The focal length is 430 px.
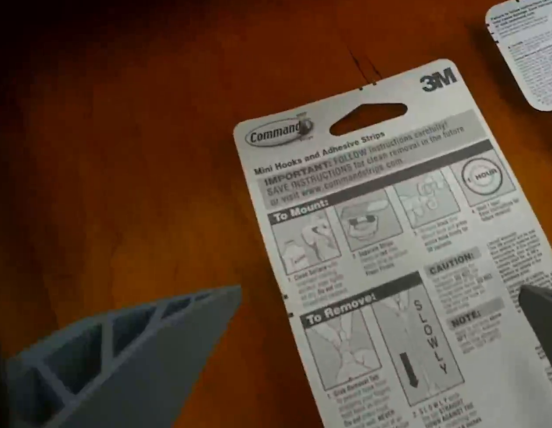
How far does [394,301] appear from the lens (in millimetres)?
144

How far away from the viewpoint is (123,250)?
0.177 metres

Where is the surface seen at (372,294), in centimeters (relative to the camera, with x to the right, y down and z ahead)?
(3.2, 2.9, 14.6)

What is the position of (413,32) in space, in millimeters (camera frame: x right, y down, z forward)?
(66, -92, 199)

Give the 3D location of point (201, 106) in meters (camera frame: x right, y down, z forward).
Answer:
(-0.034, -0.046, 0.193)

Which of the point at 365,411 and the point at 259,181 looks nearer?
the point at 365,411

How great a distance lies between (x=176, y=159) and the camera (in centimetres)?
18.7

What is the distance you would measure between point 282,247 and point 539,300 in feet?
0.287

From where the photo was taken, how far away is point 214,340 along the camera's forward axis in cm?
10.6

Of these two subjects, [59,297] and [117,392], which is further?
[59,297]

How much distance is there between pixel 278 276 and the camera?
15.2 cm

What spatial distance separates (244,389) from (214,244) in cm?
5.5

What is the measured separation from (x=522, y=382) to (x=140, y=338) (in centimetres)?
12.0

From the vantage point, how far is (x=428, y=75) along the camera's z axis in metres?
0.168

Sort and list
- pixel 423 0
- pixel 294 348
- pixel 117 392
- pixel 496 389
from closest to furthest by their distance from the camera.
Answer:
pixel 117 392 → pixel 496 389 → pixel 294 348 → pixel 423 0

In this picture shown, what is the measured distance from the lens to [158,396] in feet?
0.284

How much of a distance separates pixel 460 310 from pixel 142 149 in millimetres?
142

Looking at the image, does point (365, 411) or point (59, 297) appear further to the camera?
point (59, 297)

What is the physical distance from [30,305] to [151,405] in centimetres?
9.3

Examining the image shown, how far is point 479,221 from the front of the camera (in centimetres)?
14.6

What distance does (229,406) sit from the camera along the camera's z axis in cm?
16.0

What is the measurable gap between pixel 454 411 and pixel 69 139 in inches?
7.26

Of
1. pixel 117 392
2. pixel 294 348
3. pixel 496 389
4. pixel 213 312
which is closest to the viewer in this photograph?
pixel 117 392
